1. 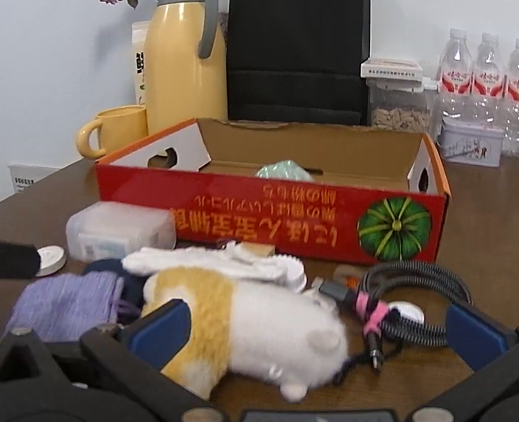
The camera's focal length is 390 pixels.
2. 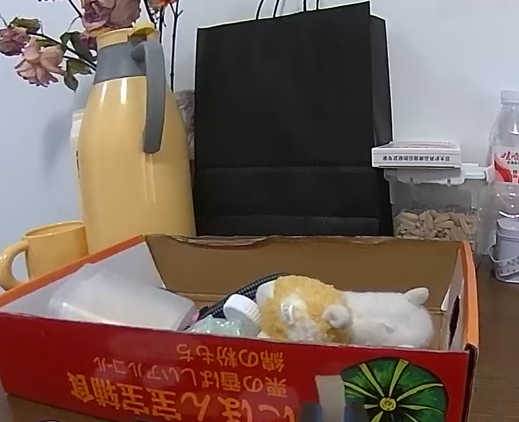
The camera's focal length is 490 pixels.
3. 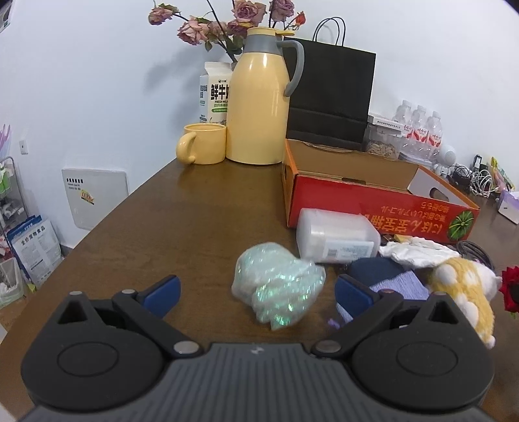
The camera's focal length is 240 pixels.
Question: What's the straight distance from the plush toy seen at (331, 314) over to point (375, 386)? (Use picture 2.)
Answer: The segment joining the plush toy seen at (331, 314) and point (375, 386) has a length of 61 millimetres.

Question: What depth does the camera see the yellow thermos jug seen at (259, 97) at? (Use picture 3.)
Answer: The distance between the lens and the yellow thermos jug seen at (259, 97) is 454 millimetres.

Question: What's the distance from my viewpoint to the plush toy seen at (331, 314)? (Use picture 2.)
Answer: The plush toy seen at (331, 314) is at a depth of 263 millimetres.

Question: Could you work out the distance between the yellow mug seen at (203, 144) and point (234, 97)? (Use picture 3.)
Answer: Measured point to point, the yellow mug seen at (203, 144) and point (234, 97) are 122 millimetres apart.

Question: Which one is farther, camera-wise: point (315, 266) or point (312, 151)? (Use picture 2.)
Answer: Between point (315, 266) and point (312, 151), the one lying at greater depth is point (312, 151).

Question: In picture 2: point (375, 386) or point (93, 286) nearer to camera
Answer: Between point (93, 286) and point (375, 386), the nearer to the camera turns out to be point (375, 386).

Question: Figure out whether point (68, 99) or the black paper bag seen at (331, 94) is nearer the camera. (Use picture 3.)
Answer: Between the black paper bag seen at (331, 94) and point (68, 99), the one closer to the camera is the black paper bag seen at (331, 94).

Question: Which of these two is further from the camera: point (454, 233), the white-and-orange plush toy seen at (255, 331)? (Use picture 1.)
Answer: Depth comparison of point (454, 233) and the white-and-orange plush toy seen at (255, 331): the farther is point (454, 233).

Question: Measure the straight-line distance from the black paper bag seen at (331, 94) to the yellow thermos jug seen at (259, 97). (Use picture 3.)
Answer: The straight-line distance between the black paper bag seen at (331, 94) and the yellow thermos jug seen at (259, 97) is 233 millimetres.

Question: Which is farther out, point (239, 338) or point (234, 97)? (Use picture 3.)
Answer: Depth comparison of point (239, 338) and point (234, 97): the farther is point (234, 97).

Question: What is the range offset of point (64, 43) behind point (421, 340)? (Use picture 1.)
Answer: Subtracting the depth of point (421, 340) from that of point (64, 43) gives 739 millimetres.

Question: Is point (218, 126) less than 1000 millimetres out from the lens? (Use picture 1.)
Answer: yes

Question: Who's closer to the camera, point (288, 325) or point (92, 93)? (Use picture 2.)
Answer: Looking at point (288, 325) and point (92, 93), the camera sits closer to point (288, 325).

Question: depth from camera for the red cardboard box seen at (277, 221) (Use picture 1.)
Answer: The red cardboard box seen at (277, 221) appears at a camera distance of 329 millimetres.

